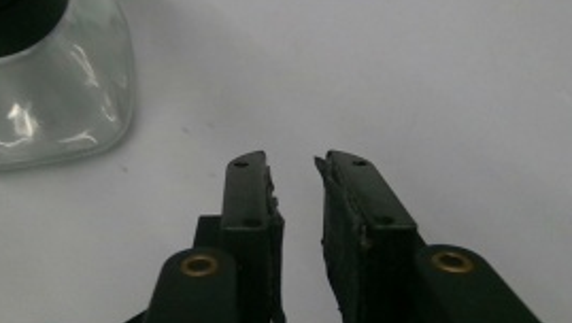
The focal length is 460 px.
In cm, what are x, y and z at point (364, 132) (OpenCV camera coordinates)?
(2.9, -1.1, 17.7)

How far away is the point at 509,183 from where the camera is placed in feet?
0.560

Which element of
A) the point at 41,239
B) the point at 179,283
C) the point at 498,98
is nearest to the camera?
the point at 179,283

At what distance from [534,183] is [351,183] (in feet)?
0.380

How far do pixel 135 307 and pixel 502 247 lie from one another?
0.125m

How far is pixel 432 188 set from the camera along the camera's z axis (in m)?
0.169

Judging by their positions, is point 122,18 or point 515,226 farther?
point 122,18

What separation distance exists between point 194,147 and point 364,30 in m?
0.086

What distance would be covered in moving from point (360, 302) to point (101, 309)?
110 millimetres

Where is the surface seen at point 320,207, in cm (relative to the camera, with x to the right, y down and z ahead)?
(1.2, 1.6, 16.5)

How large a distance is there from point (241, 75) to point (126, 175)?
0.060m

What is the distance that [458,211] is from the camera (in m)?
0.166

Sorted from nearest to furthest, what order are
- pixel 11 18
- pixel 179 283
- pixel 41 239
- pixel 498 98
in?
1. pixel 179 283
2. pixel 11 18
3. pixel 41 239
4. pixel 498 98

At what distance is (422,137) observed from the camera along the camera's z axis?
17.7cm

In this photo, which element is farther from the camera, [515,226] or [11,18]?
[515,226]

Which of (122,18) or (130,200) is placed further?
(122,18)

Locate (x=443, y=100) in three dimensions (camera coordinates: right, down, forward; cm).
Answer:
(6.0, -2.4, 18.3)

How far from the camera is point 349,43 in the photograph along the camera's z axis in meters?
0.192

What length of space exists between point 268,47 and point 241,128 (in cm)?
3.8

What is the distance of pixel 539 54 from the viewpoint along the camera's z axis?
192 millimetres

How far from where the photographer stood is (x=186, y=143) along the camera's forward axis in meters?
0.173

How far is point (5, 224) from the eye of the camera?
159mm

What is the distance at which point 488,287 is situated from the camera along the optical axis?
6.4 centimetres
